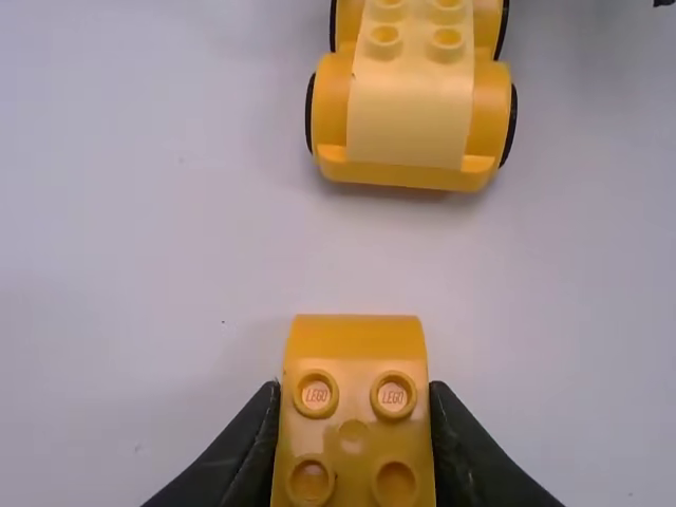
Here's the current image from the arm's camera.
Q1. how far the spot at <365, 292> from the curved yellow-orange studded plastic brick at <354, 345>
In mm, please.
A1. 31mm or so.

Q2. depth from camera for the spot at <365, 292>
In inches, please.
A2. It's roughly 4.7in from the lens.

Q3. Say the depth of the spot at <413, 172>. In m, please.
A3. Roughly 0.117m from the viewpoint.

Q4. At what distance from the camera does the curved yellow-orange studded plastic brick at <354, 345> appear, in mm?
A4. The curved yellow-orange studded plastic brick at <354, 345> sits about 91mm away.

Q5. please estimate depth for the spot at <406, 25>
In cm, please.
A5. Close to 11.2cm.

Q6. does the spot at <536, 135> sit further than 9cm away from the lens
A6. Yes.

